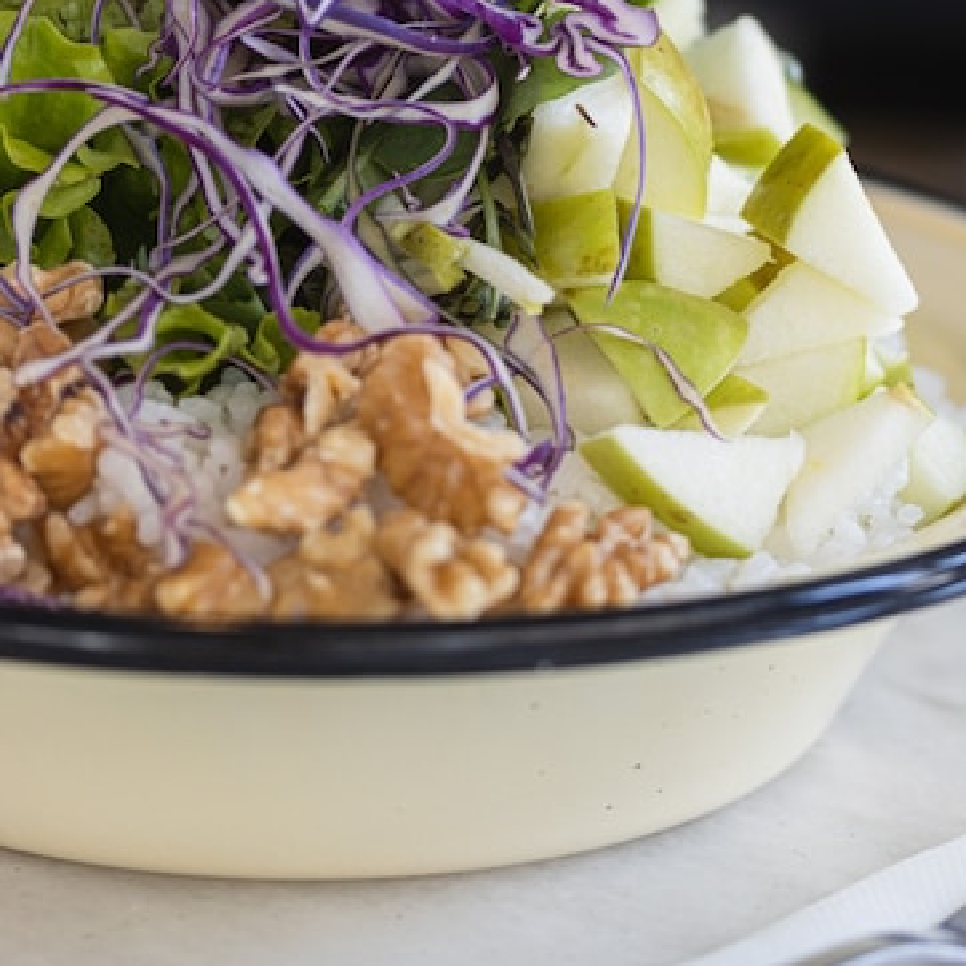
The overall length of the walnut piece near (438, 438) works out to 29 millimetres.
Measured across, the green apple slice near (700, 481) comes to 16 millimetres.
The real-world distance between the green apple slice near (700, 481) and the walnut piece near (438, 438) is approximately 49 millimetres.
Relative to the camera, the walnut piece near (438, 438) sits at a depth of 490 millimetres.
